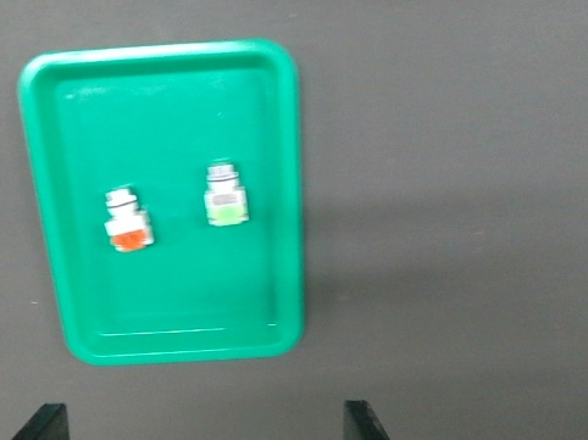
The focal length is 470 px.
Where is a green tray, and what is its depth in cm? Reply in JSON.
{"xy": [140, 118], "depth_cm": 48.1}
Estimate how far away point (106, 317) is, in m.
0.547
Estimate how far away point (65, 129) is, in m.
0.483
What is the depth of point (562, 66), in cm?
46.9
